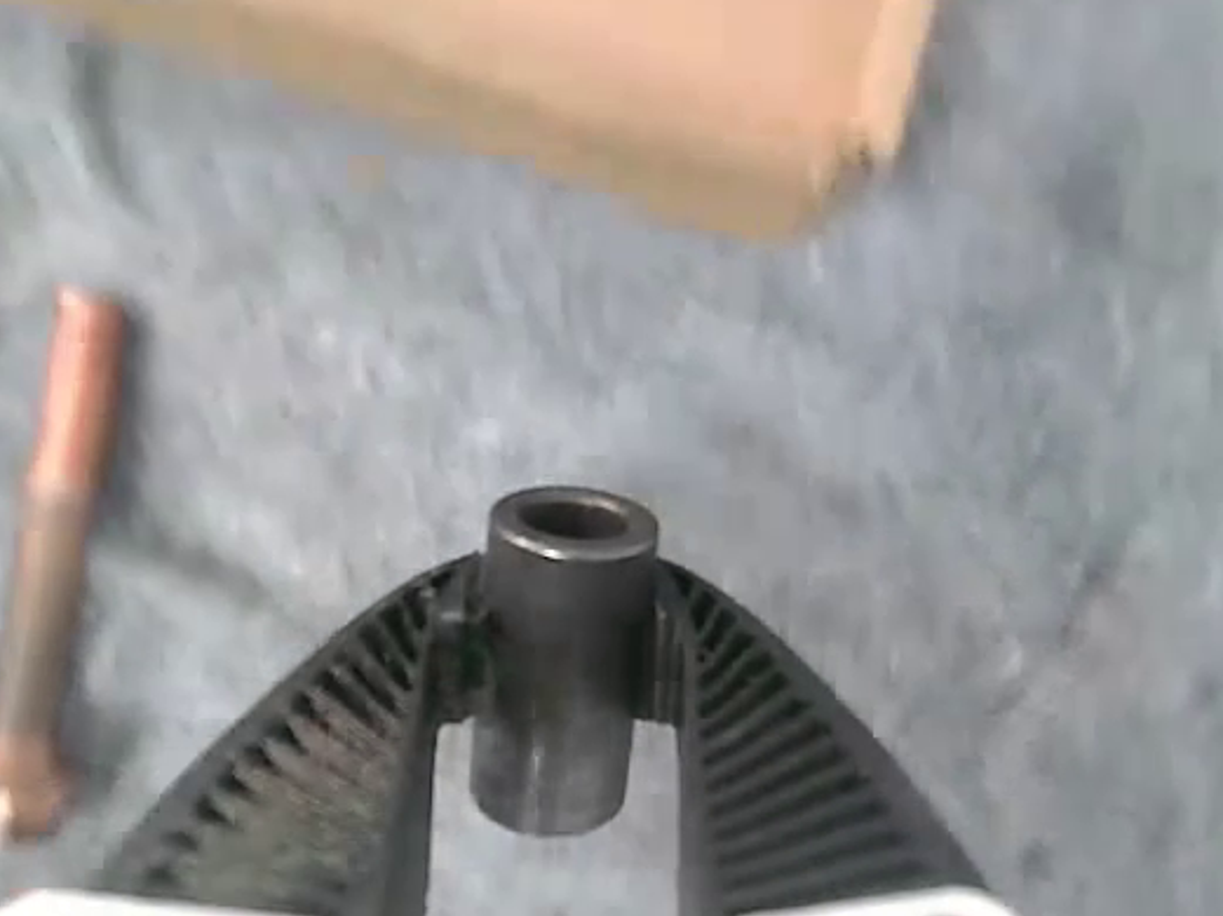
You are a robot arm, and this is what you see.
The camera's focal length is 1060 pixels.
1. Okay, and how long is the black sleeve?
4 cm
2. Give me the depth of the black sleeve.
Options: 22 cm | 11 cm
11 cm
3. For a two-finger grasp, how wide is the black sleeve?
2 cm
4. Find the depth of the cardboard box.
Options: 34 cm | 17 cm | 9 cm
17 cm
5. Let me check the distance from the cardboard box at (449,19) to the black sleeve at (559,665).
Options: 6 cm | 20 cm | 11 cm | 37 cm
11 cm
